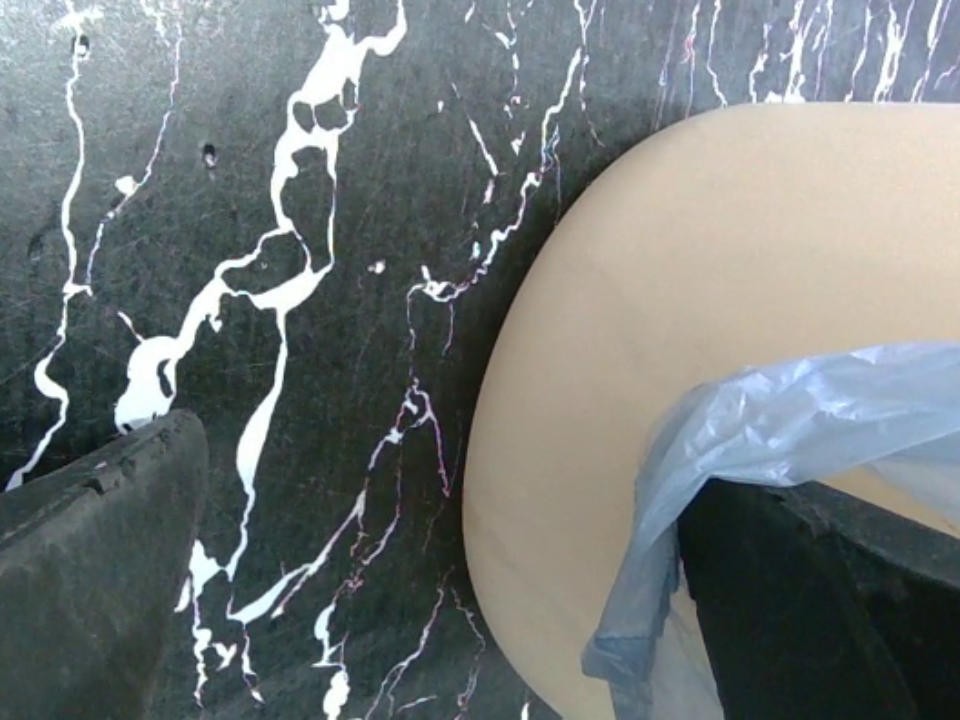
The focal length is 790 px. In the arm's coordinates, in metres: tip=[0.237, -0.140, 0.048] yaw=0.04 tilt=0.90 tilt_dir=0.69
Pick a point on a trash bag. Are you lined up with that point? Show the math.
Trash bag: at (895, 410)
Spot straight below the gripper: (313, 370)
Error right in the image ≈ 0.035 m
Error up in the image ≈ 0.017 m, after correcting for the viewing angle (in raw pixels, the point is below the landing spot)
Image right, in the arm's axes = (cos(yaw), sin(yaw)) = (cos(0.04), sin(0.04)) = (0.999, 0.040)
Image up, in the arm's axes = (-sin(yaw), cos(yaw)) = (-0.040, 0.999)
Move = error right × image right + error up × image up = 0.035 × (0.999, 0.040) + 0.017 × (-0.040, 0.999) = (0.034, 0.018) m
New position = tip + move = (0.237, -0.140) + (0.034, 0.018) = (0.271, -0.122) m
Length of the move = √(0.034² + 0.018²) = 0.038 m
Lined up (within 0.02 m)? 0.038 ≥ 0.02, so no
